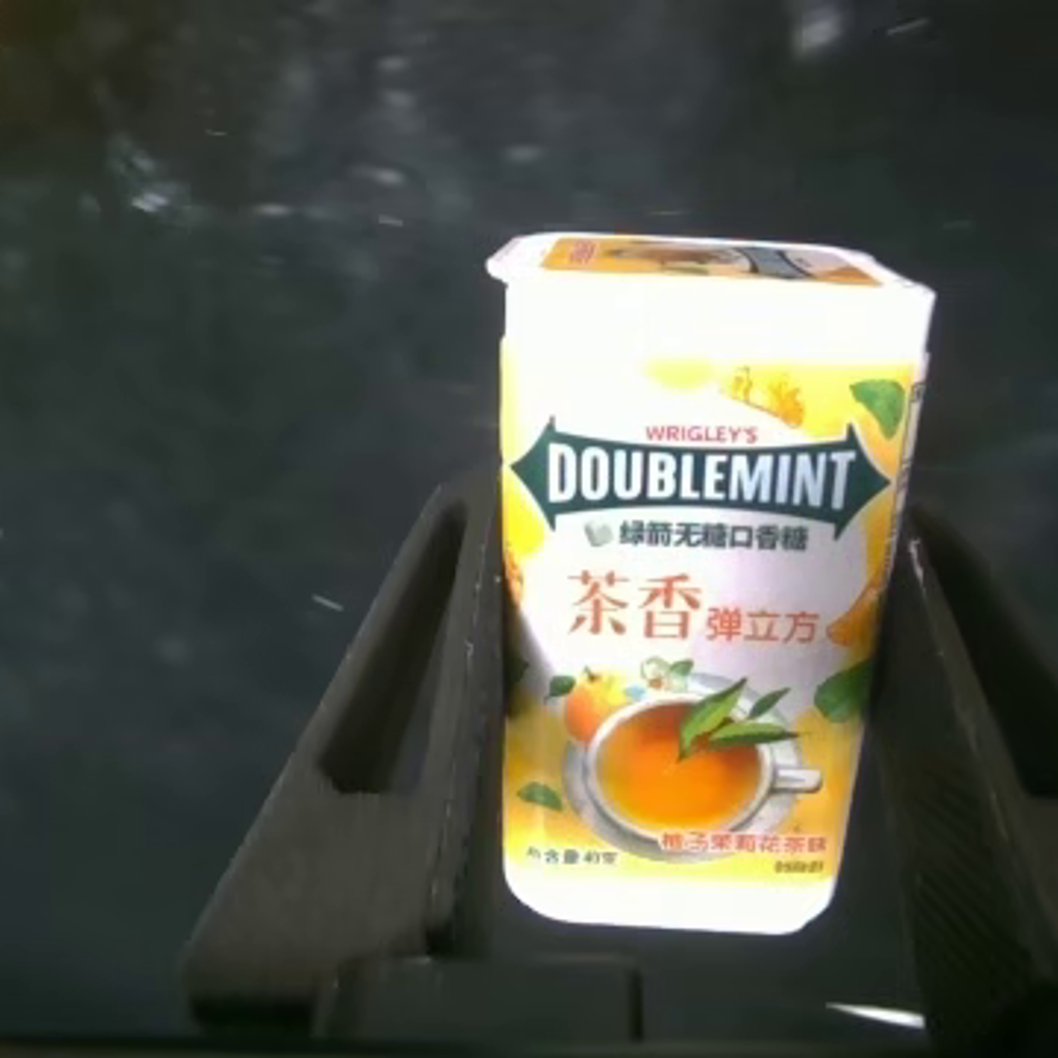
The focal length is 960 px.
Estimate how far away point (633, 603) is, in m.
0.114
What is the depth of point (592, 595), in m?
0.113
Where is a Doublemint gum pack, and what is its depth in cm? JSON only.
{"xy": [715, 362], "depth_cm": 10.4}
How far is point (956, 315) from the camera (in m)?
0.170
